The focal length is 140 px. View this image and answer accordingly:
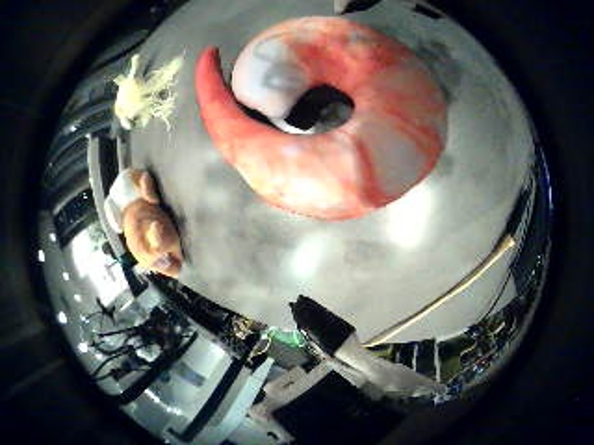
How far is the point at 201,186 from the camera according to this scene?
5.23 inches

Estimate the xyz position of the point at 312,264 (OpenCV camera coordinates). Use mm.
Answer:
(18, 43, 127)

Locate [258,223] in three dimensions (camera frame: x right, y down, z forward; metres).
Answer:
(-0.032, 0.004, 0.127)

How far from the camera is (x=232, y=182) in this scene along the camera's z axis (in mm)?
118

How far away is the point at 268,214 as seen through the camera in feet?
0.392

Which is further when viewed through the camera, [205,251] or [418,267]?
[205,251]

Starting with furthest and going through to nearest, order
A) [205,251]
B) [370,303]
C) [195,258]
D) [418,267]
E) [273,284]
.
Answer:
[195,258]
[205,251]
[273,284]
[370,303]
[418,267]

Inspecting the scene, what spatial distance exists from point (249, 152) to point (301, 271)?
0.116 meters

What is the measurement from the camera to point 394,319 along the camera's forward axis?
0.127m

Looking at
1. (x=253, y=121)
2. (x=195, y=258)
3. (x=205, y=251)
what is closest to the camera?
(x=253, y=121)

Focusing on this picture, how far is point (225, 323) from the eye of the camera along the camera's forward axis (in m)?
0.313

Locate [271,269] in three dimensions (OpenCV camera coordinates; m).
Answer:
(-0.024, 0.056, 0.149)

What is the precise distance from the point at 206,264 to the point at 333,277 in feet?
0.639

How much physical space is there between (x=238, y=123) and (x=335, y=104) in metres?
0.061

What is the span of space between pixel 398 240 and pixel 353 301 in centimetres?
8.5

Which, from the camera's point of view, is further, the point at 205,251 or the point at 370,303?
the point at 205,251

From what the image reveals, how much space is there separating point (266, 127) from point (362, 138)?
1.81 inches

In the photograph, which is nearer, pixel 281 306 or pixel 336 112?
pixel 336 112

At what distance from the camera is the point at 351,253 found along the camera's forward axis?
110mm

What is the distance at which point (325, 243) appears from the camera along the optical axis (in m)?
0.114

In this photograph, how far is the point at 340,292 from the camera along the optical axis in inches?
5.17

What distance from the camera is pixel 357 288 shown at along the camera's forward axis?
0.123 metres

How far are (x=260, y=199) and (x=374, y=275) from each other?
122 millimetres
